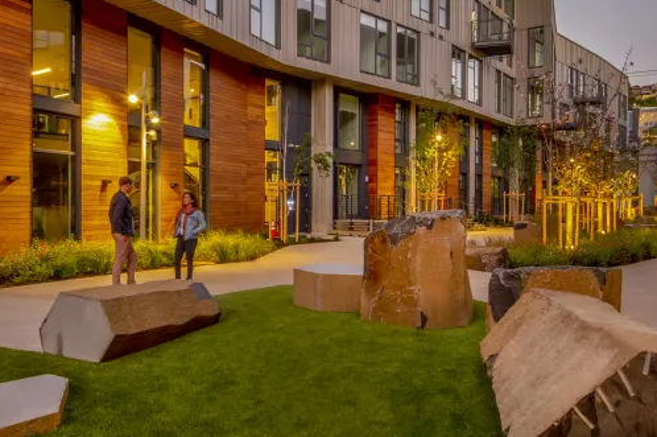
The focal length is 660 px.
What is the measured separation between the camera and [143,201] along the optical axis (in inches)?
611

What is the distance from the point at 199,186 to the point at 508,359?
1635 cm

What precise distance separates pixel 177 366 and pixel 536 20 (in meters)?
43.7

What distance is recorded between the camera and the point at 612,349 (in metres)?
3.81

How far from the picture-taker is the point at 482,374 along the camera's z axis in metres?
6.34

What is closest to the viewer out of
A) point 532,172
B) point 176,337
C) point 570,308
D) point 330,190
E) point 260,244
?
point 570,308

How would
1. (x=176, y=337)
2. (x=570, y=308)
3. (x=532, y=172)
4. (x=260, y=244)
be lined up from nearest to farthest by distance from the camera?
1. (x=570, y=308)
2. (x=176, y=337)
3. (x=260, y=244)
4. (x=532, y=172)

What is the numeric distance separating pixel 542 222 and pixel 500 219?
1972 centimetres

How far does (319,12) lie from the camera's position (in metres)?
25.4

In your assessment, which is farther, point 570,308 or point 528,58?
point 528,58

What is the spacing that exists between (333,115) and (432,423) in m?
23.2

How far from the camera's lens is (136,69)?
17.5m

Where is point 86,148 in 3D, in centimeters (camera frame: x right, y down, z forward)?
(-583, -170, 1549)

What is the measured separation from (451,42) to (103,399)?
3045 centimetres

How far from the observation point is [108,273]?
1314cm

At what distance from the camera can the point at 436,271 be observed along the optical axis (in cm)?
830

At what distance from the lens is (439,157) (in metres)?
30.0

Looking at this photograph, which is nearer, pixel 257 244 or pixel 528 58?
pixel 257 244

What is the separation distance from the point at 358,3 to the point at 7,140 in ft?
56.9

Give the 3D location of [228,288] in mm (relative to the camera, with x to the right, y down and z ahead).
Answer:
(-1771, 1191, 11702)

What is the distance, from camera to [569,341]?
14.7 feet

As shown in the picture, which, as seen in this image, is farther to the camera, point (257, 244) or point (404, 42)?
point (404, 42)

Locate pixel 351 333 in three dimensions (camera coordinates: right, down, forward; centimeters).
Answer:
(25, 130, 788)
